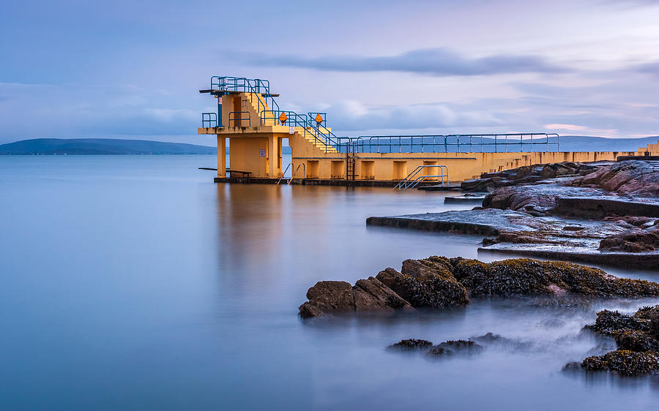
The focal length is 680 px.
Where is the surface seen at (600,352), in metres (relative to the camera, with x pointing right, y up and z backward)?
(1.97, -1.07, -4.94)

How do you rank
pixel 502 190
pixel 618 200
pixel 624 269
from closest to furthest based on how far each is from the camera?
1. pixel 624 269
2. pixel 618 200
3. pixel 502 190

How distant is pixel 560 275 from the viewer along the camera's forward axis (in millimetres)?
6848

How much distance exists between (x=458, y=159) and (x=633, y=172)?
14.8 meters

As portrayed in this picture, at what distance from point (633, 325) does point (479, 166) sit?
976 inches

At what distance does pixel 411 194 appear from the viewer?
24.7 meters

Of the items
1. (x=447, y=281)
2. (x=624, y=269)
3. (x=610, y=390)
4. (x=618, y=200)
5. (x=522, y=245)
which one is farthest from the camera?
(x=618, y=200)

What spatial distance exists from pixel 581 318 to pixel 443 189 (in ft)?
66.6

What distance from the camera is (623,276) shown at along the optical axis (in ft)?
24.5

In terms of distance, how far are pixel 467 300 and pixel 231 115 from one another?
85.7 feet

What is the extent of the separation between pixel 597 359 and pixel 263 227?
9.65 m

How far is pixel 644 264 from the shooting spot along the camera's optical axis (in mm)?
7926

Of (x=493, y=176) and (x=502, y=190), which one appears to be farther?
(x=493, y=176)

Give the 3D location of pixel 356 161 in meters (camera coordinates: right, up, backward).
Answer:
(1.26, 2.03, -31.16)

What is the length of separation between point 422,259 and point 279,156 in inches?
996

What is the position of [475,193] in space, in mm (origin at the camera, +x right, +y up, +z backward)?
(4705, 389, -21938)

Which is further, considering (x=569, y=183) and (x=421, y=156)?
(x=421, y=156)

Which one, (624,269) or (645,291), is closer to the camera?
(645,291)

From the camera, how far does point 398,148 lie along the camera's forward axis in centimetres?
3108

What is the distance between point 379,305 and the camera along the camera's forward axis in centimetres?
605

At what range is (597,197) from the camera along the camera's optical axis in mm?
12719

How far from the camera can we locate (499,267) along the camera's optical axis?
7.00 m

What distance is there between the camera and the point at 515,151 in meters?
30.1
